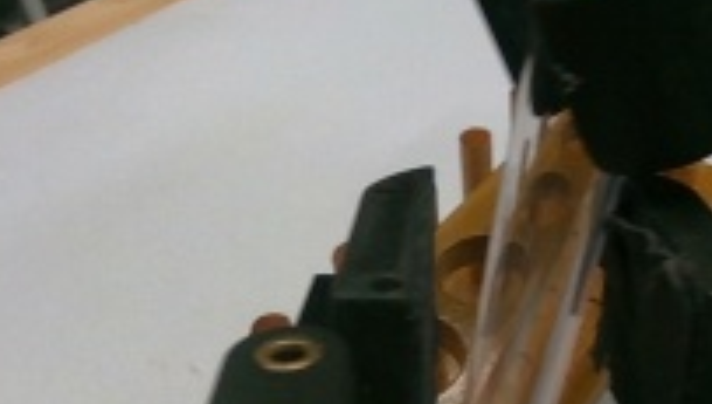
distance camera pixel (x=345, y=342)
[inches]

3 in.

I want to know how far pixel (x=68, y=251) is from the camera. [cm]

33 cm.

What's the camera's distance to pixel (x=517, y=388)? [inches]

4 in.

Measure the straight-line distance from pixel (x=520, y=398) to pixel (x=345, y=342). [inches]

1 in.

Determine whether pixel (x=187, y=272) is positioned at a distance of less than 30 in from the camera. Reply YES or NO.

YES.

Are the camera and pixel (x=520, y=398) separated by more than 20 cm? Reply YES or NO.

NO.

